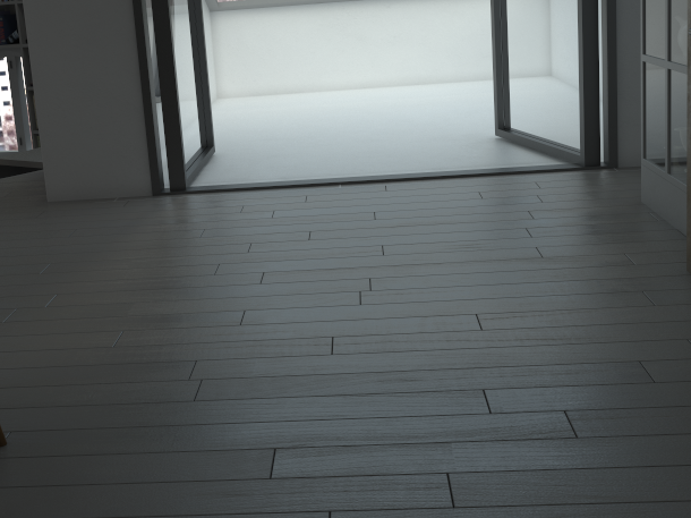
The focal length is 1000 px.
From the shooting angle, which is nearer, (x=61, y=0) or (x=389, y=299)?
(x=389, y=299)

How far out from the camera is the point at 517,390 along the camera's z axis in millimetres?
2396

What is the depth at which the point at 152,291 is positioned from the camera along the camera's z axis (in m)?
3.29

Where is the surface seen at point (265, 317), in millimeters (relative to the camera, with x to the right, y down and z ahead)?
(-237, 173, 2980)

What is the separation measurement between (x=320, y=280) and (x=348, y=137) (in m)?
2.88

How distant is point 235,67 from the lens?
27.8 ft

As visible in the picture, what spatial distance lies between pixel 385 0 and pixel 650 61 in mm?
4818

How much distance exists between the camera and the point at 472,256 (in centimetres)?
347

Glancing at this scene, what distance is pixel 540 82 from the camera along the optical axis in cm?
2174

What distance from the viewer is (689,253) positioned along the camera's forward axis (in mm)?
3152

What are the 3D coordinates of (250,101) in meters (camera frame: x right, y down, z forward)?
(-0.78, -1.30, 8.20)

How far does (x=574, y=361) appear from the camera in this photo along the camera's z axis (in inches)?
100

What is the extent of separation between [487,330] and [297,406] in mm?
663

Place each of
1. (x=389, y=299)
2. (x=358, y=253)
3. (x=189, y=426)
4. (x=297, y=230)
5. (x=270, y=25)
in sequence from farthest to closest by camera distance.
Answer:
1. (x=270, y=25)
2. (x=297, y=230)
3. (x=358, y=253)
4. (x=389, y=299)
5. (x=189, y=426)

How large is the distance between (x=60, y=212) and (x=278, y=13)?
4310mm

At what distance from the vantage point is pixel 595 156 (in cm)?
474

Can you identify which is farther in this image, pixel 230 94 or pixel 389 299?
pixel 230 94

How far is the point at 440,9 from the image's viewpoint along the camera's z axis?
835cm

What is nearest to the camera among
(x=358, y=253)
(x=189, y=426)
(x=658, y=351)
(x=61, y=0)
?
(x=189, y=426)

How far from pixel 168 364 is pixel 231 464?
62cm

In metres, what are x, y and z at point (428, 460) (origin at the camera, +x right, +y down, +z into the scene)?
(0.17, 0.41, 2.09)

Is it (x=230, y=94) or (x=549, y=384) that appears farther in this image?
(x=230, y=94)

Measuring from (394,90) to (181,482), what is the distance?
6534 mm
